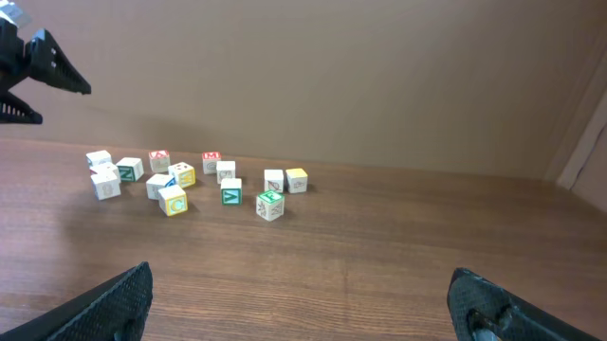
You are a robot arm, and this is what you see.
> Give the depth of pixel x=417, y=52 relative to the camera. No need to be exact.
549mm
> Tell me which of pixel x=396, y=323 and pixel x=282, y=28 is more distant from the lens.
pixel x=282, y=28
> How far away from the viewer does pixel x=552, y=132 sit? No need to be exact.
607mm
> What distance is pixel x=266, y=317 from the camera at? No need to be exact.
295mm
